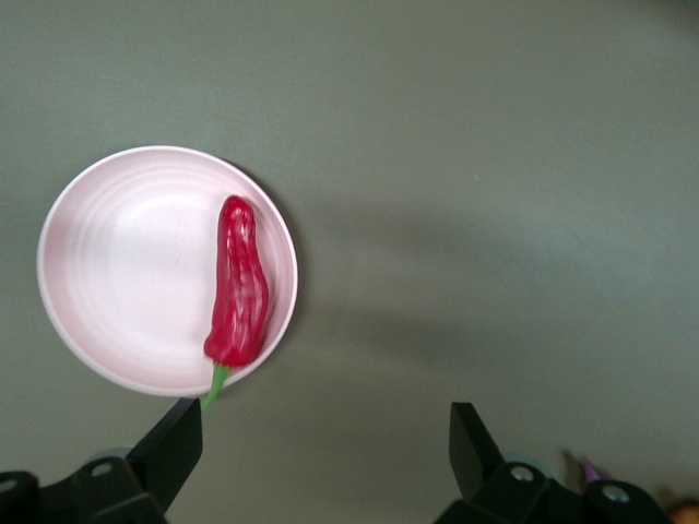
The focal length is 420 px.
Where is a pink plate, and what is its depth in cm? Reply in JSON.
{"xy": [110, 274], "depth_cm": 34.8}
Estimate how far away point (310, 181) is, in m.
0.351
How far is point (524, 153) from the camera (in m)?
0.359
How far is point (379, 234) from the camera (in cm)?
36.2
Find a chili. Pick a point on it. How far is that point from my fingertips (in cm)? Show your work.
Where the fingertips would meet: at (326, 426), depth ≈ 16.4 cm
Chili: at (238, 284), depth ≈ 32.1 cm
Forward = object depth − fingertip depth = 32.1 − 16.4 = 15.7 cm
Right of the fingertips ≈ -7.6 cm
Down from the fingertips ≈ -4.9 cm
Total distance = √(forward² + right² + down²) = √(15.7² + (-7.6)² + (-4.9)²) = 18.1 cm
